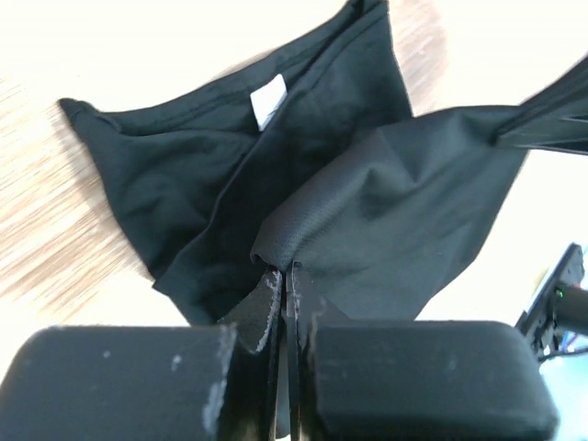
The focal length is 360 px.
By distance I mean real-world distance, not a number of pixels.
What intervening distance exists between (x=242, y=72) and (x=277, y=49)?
0.03 m

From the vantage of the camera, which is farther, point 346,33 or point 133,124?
point 346,33

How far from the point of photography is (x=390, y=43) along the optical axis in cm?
25.9

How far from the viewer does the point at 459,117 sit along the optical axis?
215mm

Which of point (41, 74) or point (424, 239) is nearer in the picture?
point (41, 74)

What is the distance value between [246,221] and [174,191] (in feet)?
0.15

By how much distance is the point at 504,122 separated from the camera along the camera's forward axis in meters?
0.22

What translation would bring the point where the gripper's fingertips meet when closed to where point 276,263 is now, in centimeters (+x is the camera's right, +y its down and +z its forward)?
(-0.4, -0.3, -1.0)

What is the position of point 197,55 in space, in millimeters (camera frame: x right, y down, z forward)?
(-53, -90, 193)

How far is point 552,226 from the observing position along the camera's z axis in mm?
496

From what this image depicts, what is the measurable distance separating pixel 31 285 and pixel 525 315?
54.0 centimetres

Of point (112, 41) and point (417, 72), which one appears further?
point (417, 72)

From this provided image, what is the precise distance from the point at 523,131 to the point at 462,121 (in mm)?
38

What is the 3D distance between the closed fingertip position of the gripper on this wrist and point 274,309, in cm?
5.6

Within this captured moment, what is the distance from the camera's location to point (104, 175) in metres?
0.17

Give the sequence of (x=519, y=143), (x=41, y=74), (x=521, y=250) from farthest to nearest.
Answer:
(x=521, y=250) → (x=519, y=143) → (x=41, y=74)

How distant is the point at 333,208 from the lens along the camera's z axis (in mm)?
164

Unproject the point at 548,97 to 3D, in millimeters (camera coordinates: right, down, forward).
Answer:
(147, -73, 207)

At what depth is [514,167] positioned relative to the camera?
0.828 feet

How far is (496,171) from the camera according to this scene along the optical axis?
9.72 inches

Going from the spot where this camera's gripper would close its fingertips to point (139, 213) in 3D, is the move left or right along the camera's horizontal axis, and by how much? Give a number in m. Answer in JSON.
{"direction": "left", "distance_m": 0.076}

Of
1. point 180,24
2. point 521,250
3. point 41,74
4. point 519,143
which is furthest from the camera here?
point 521,250

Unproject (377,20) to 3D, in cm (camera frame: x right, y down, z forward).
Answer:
(5.8, -14.3, 25.3)

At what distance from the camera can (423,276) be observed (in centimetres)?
26.8

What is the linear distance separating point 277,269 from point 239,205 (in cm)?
8.8

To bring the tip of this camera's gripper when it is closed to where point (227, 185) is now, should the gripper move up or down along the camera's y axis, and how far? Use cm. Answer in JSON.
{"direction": "up", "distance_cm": 4.0}

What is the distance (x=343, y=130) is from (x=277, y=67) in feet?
0.20
